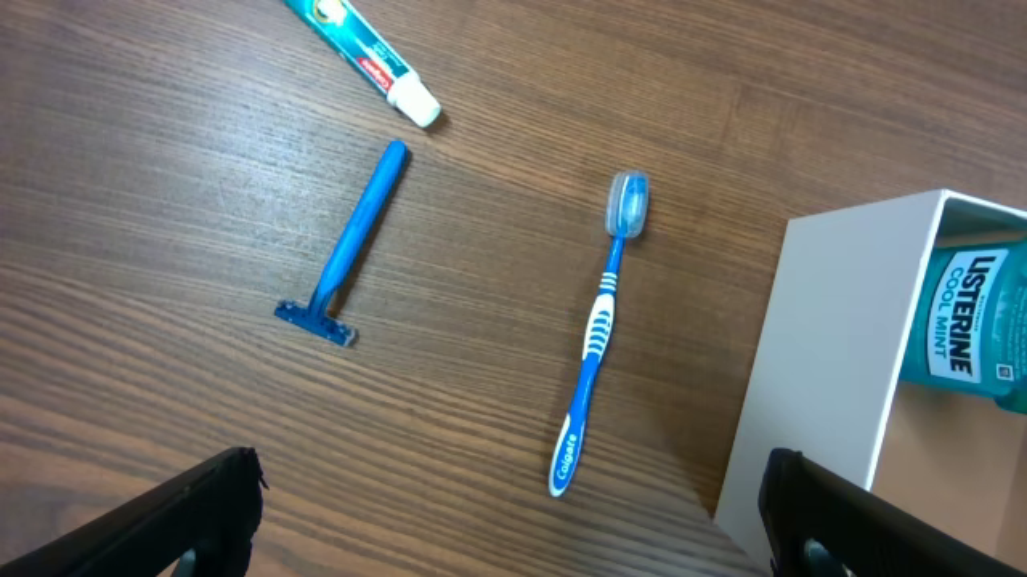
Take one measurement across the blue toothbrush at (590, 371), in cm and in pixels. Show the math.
Real span ≈ 17.7 cm
Edge pixels: (565, 489), (634, 172)
Span in pixels = sqrt((634 - 565)^2 + (489 - 172)^2) = 324 px
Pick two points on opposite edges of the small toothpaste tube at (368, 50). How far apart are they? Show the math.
Real span ≈ 2.1 cm
Edge pixels: (353, 66), (381, 38)
Span in pixels = sqrt((381 - 353)^2 + (66 - 38)^2) = 40 px
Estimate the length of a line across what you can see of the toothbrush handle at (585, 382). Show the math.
Real span ≈ 14.8 cm
Edge pixels: (555, 496), (623, 239)
Span in pixels = sqrt((623 - 555)^2 + (496 - 239)^2) = 266 px
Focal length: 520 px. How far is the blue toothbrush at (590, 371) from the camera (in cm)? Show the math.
Depth = focal length * real span / span in pixels = 520 * 17.7 / 324 = 28.4 cm
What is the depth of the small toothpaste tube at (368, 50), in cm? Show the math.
Depth = focal length * real span / span in pixels = 520 * 2.1 / 40 = 27.3 cm
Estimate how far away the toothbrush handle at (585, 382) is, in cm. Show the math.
Depth = focal length * real span / span in pixels = 520 * 14.8 / 266 = 28.9 cm
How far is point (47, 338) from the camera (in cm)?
27.4
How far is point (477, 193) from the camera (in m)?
0.293
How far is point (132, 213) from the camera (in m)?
0.278
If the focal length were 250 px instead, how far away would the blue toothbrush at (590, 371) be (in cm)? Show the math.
Depth = focal length * real span / span in pixels = 250 * 17.7 / 324 = 13.7 cm
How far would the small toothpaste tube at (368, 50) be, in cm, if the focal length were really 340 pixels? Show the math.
Depth = focal length * real span / span in pixels = 340 * 2.1 / 40 = 17.9 cm
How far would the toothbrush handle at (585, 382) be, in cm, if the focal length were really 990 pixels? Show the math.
Depth = focal length * real span / span in pixels = 990 * 14.8 / 266 = 55.1 cm
